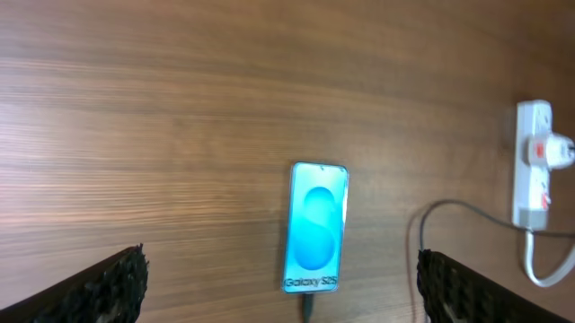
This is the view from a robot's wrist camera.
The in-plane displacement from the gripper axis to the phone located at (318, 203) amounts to 0.035 meters to the right and 0.115 meters down.
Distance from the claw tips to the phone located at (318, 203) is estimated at 0.238 meters.
